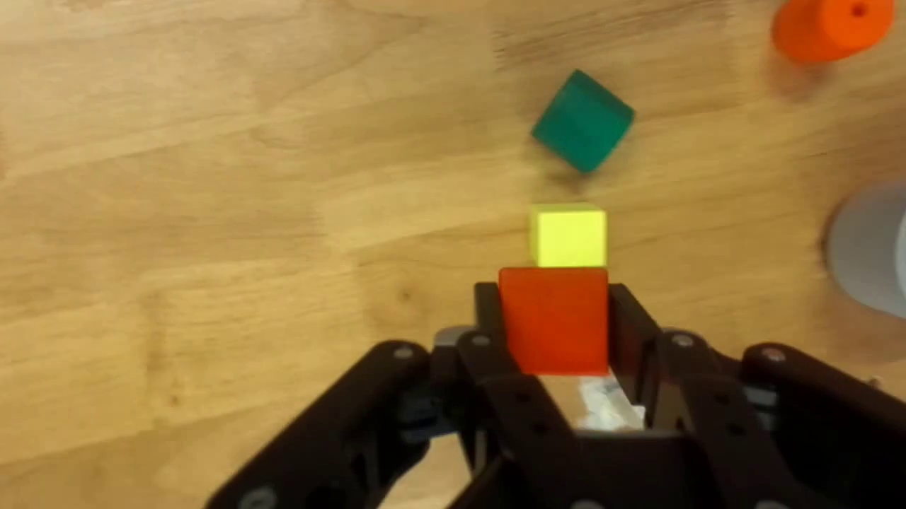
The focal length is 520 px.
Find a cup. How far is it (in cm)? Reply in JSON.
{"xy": [863, 247], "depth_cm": 26.5}
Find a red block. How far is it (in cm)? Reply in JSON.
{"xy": [554, 322], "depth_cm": 15.6}
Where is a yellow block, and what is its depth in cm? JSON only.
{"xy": [571, 237], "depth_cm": 26.5}
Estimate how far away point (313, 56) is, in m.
0.280
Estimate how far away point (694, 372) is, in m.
0.109
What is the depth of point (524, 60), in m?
0.285
